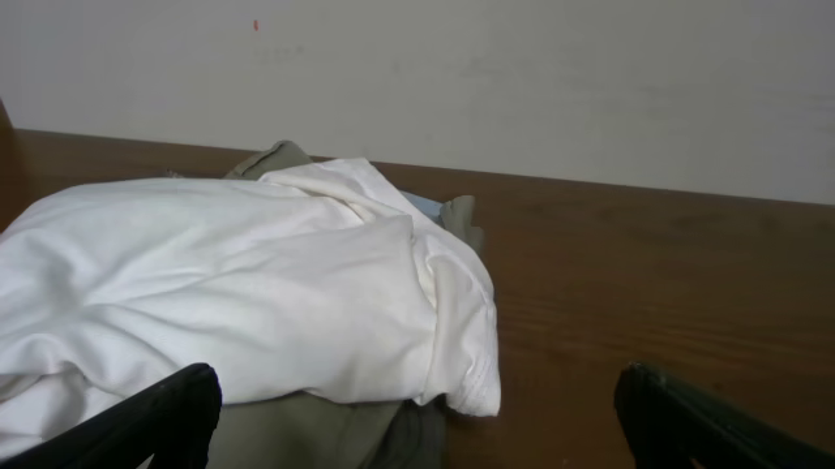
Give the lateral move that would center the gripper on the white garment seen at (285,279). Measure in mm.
left: 68 mm
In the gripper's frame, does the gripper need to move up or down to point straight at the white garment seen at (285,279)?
down
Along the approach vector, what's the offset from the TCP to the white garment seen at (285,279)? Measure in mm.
~111 mm
